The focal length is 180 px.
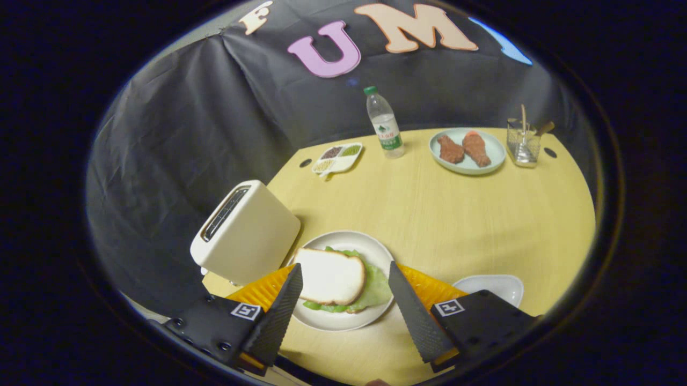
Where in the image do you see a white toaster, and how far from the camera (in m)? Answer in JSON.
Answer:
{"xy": [247, 233], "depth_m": 0.268}

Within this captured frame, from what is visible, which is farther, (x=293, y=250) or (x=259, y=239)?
(x=293, y=250)

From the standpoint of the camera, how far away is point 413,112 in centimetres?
55.4

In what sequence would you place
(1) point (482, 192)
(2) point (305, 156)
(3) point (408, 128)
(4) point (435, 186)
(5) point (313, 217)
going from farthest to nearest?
(2) point (305, 156) > (3) point (408, 128) > (5) point (313, 217) > (4) point (435, 186) > (1) point (482, 192)

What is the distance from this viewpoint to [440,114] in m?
0.513

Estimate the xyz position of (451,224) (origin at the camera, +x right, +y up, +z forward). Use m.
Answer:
(0.181, -0.049, 0.268)

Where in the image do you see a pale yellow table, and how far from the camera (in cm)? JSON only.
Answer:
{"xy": [445, 214], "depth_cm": 28.6}

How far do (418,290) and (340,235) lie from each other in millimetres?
230

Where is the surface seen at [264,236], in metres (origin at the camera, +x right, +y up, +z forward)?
(-0.158, -0.079, 0.301)

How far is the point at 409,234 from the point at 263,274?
0.295 metres

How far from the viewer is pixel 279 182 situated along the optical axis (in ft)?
2.033

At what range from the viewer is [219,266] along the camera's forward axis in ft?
0.713

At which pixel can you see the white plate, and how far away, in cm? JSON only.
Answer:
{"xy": [370, 244], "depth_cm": 28.5}

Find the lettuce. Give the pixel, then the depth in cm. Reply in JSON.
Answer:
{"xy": [375, 289], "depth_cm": 21.5}

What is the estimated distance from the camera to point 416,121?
1.898 ft

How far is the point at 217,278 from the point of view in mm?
351

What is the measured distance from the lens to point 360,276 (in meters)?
0.230

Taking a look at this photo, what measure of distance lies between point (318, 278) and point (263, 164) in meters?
0.746

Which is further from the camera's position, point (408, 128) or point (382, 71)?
point (408, 128)

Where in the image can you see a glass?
(522, 142)

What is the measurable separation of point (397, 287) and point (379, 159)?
1.423 feet

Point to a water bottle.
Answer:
(384, 123)

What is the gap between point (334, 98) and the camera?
0.610 metres
